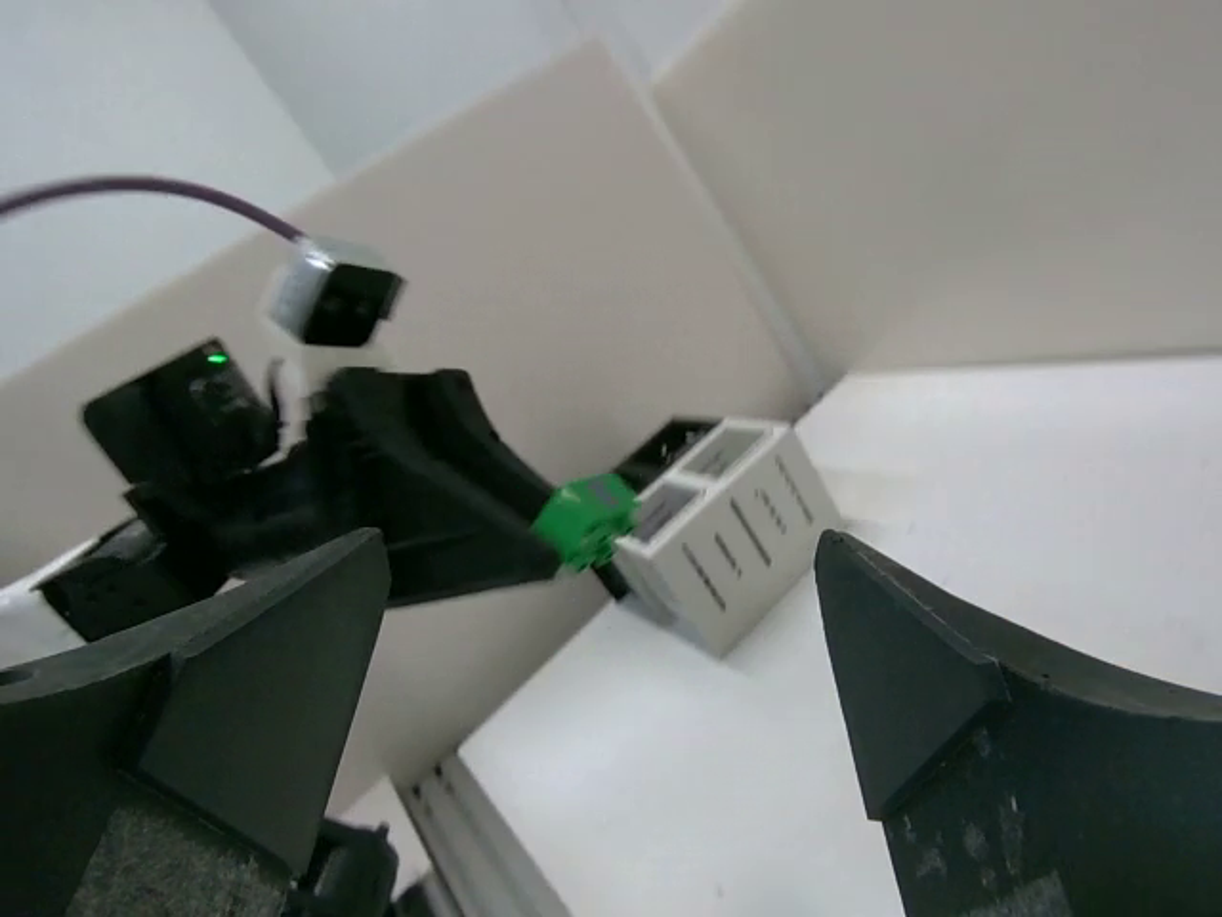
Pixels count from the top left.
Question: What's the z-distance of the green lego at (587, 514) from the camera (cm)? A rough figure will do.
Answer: About 28 cm from the camera.

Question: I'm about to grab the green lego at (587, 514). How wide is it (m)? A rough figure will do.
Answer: 0.04 m

